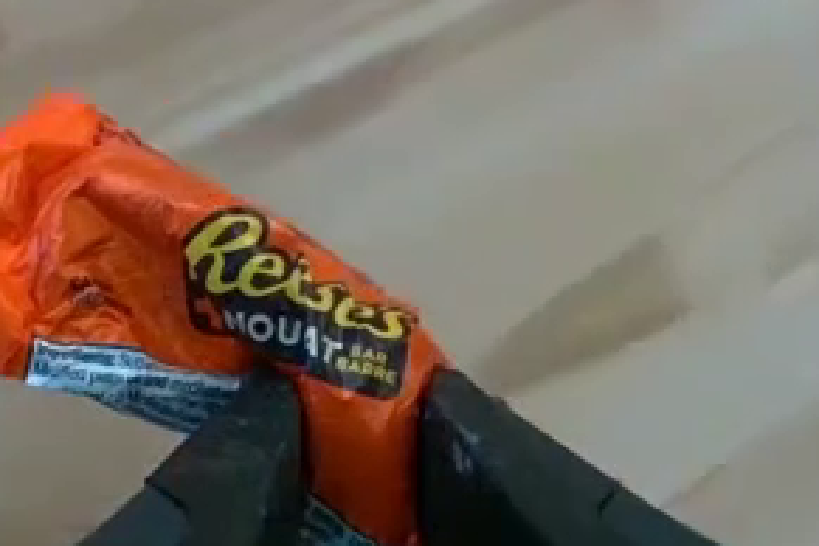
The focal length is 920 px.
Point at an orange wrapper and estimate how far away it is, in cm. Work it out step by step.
Pixel: (333, 482)
Edges: (177, 430), (298, 230)
Span in the image = sqrt((298 - 177)^2 + (430 - 230)^2) = 234 px
Real span: about 2.7 cm
Distance from the camera = focal length * real span / span in the image = 920 * 2.7 / 234 = 10.6 cm
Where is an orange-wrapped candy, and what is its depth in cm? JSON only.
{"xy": [178, 310], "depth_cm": 10.3}
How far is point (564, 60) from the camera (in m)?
0.307
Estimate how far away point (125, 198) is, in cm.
10.3
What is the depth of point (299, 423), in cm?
9.1
